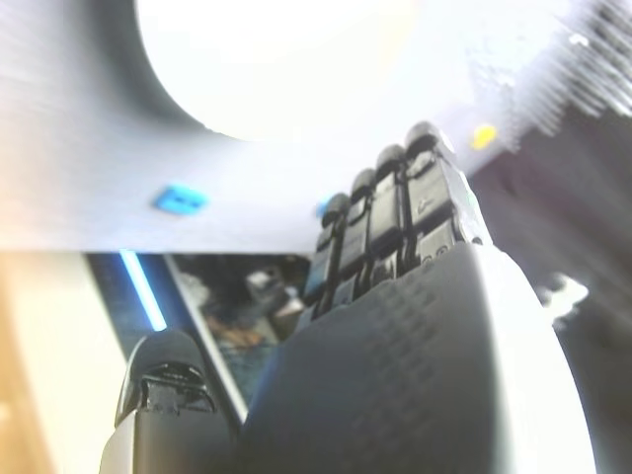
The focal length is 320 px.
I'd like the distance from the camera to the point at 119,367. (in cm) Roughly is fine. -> Around 43 centimeters.
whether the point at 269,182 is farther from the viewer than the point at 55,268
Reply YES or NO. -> NO.
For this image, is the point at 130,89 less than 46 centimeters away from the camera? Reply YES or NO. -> YES.
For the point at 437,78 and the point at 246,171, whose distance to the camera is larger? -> The point at 437,78.
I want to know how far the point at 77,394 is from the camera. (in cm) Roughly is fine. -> Around 40 centimeters.
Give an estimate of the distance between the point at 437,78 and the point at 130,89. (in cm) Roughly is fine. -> Around 33 centimeters.
